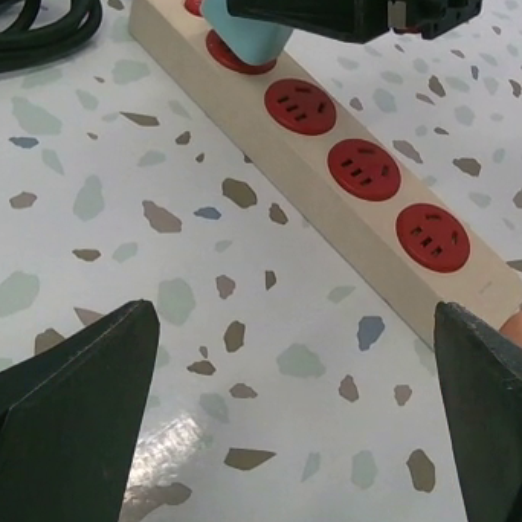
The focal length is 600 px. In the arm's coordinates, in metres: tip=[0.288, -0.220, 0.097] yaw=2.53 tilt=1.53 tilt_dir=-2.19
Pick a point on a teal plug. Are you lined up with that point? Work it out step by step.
Teal plug: pixel (258, 43)
Going straight down, the gripper lands at: (223, 436)
Gap right in the picture ≈ -0.013 m (as if seen from straight overhead; perspective puts the point's pixel right of the landing spot)
Gap up in the picture ≈ 0.156 m
Picture right, in the arm's axes = (cos(yaw), sin(yaw)) = (cos(2.53), sin(2.53)) = (-0.819, 0.574)
Picture up, in the arm's axes = (-sin(yaw), cos(yaw)) = (-0.574, -0.819)
Move = gap right * picture right + gap up * picture up = -0.013 * (-0.819, 0.574) + 0.156 * (-0.574, -0.819) = (-0.079, -0.135) m
New position = tip + move = (0.288, -0.220) + (-0.079, -0.135) = (0.209, -0.355) m
Length of the move = sqrt((-0.079)^2 + (-0.135)^2) = 0.156 m
Lined up (within 0.02 m)? 0.156 >= 0.02, so no
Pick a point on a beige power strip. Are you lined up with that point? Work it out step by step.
Beige power strip: pixel (411, 249)
Going straight down, the gripper lands at: (223, 436)
Gap right in the picture ≈ 0.068 m
Gap up in the picture ≈ 0.078 m
Picture right, in the arm's axes = (cos(yaw), sin(yaw)) = (cos(2.53), sin(2.53)) = (-0.819, 0.574)
Picture up, in the arm's axes = (-sin(yaw), cos(yaw)) = (-0.574, -0.819)
Move = gap right * picture right + gap up * picture up = 0.068 * (-0.819, 0.574) + 0.078 * (-0.574, -0.819) = (-0.100, -0.025) m
New position = tip + move = (0.288, -0.220) + (-0.100, -0.025) = (0.188, -0.245) m
Length of the move = sqrt((-0.100)^2 + (-0.025)^2) = 0.103 m
Lined up (within 0.02 m)? 0.103 >= 0.02, so no
